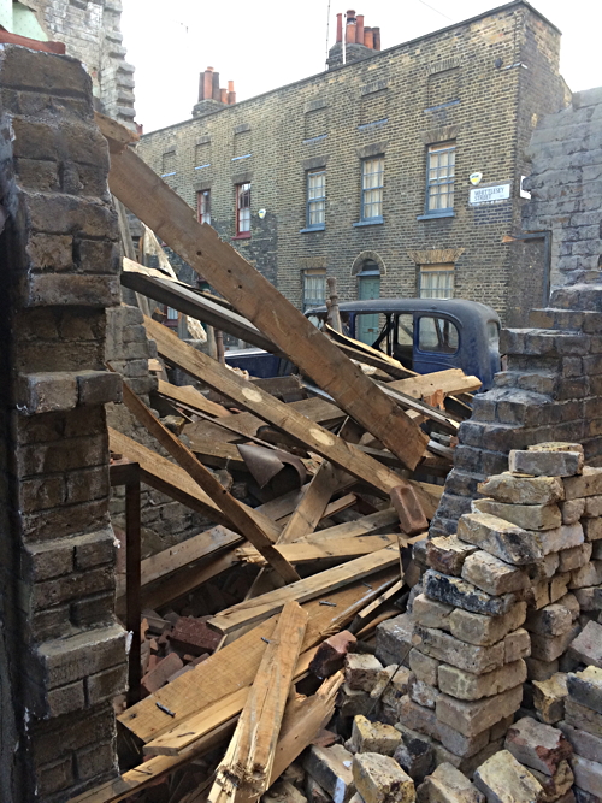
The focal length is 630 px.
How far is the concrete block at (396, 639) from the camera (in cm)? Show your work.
Edge pixels: (404, 613), (404, 665)
Physical span ≈ 33.6 cm
Span in pixels = 665 − 613 = 52 px
Distance from the camera = focal length × physical span / span in pixels = 630 × 33.6 / 52 = 407.1 cm
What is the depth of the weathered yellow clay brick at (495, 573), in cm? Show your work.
Edge pixels: (464, 560), (524, 589)
Physical span ≈ 34.8 cm
Span in pixels = √((524 − 464)² + (589 − 560)²) = 67 px
Distance from the camera = focal length × physical span / span in pixels = 630 × 34.8 / 67 = 327.2 cm
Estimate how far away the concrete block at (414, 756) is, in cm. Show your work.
Edge pixels: (414, 732), (415, 783)
Physical span ≈ 26.7 cm
Span in pixels = √((415 − 414)² + (783 − 732)²) = 51 px
Distance from the camera = focal length × physical span / span in pixels = 630 × 26.7 / 51 = 329.8 cm
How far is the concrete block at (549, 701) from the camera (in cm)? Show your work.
Edge pixels: (552, 674), (552, 724)
Physical span ≈ 27.0 cm
Span in pixels = 724 − 674 = 50 px
Distance from the camera = focal length × physical span / span in pixels = 630 × 27.0 / 50 = 340.2 cm
